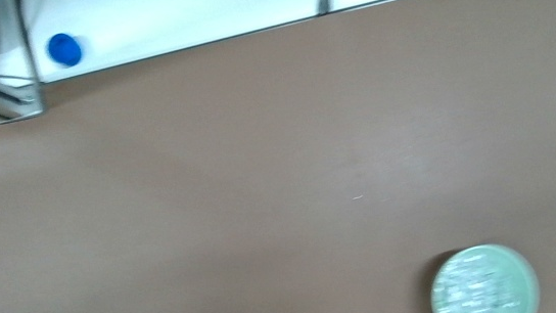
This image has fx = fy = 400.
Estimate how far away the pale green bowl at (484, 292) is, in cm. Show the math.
True span ≈ 13.7 cm
Edges: (431, 296), (538, 296)
Apparent span = 538 - 431 = 107 px
Depth = focal length · true span / apparent span = 400 · 13.7 / 107 = 51.2 cm
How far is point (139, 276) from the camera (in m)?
0.55
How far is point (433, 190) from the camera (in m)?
0.57
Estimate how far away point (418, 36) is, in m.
0.57
